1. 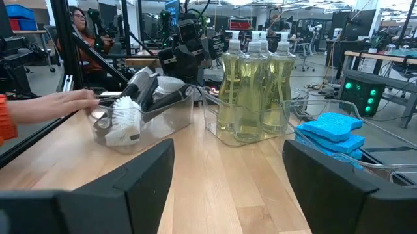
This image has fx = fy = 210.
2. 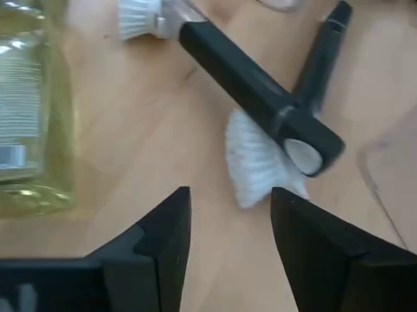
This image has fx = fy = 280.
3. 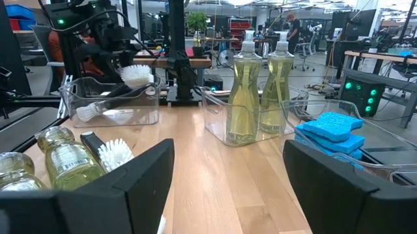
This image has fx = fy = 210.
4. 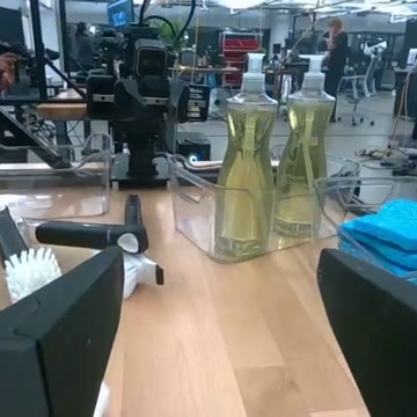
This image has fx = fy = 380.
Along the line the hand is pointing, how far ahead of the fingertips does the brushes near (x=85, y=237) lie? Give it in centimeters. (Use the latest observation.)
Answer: I'd say 32.1 cm.
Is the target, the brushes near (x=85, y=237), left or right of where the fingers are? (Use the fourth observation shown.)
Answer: Left, judging by the image.
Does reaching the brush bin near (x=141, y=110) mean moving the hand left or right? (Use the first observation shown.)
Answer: Left for the brush bin near (x=141, y=110).
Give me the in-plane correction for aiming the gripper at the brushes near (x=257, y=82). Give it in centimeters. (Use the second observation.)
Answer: Correction is 3.1 cm to the right and 3.4 cm up.
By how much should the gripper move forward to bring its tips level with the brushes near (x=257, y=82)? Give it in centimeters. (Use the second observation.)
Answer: About 11.9 cm, forward only.
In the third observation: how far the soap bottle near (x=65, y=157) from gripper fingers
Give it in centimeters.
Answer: 30.8 cm away.
